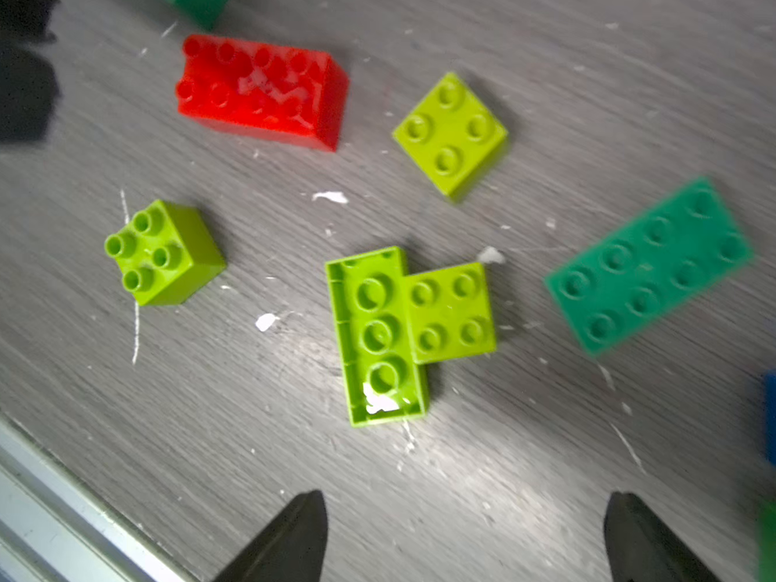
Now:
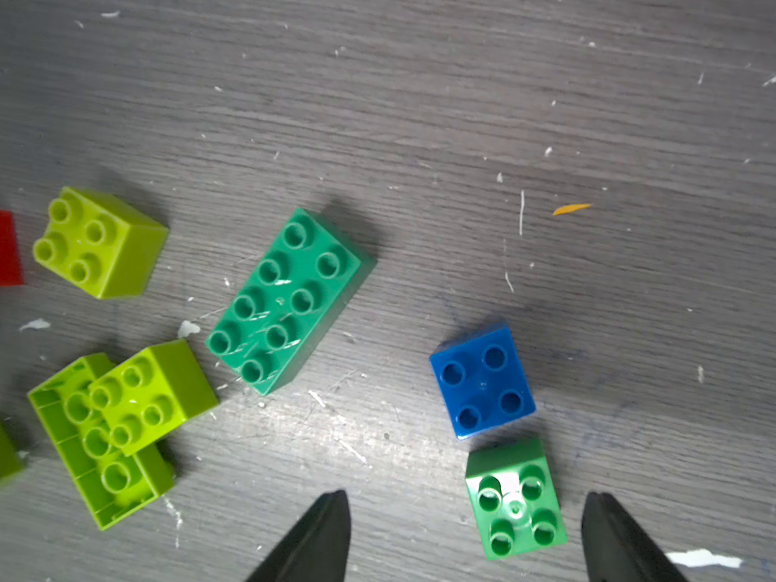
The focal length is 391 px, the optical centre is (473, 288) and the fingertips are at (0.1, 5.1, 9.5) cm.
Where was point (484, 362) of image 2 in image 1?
out of view
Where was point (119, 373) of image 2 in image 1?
[445, 277]
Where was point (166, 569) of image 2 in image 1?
[379, 488]
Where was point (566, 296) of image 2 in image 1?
out of view
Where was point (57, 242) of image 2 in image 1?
[428, 124]
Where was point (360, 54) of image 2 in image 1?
out of view
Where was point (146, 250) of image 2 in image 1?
[490, 162]
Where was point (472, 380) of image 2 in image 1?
out of view
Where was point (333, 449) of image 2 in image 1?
[606, 436]
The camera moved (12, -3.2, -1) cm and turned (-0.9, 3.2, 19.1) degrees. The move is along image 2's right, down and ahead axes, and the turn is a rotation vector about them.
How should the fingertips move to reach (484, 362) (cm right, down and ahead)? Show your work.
Same point in image 1: out of view, so can't triangulate
Estimated depth ≈ 13.7 cm
Right of the camera ≈ 0.4 cm
Down from the camera ≈ 2.4 cm
From the fingertips = (right, down, depth) - fingertips = (0.4, 2.4, 13.7) - (0.1, 5.1, 9.5) = (0.3, -2.7, 4.2) cm
Would closing now pinch that exact spot? no
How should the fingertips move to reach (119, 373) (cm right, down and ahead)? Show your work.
Same point in image 1: (445, 277)
Lens distortion: small
Corrected for the turn = (445, 277) rotated by (0.9, -3.2, -19.1) degrees = (420, 284)
Shift in x = 420 - 119 = 301 px
Pixels from centre = 420 - 473 = -53 px
Depth = (focal length · move right - pixels from centre · move ahead) / shift = (391 · 12 - (-53) · (-1)) / 301 = (4692 - 53) / 301 = 4639 / 301 = 15.4 cm
Right of the camera ≈ -14.0 cm
Down from the camera ≈ 3.1 cm
From the fingertips = (right, down, depth) - fingertips = (-14.0, 3.1, 15.4) - (0.1, 5.1, 9.5) = (-14.1, -2.0, 5.9) cm
Would closing now pinch that exact spot? no
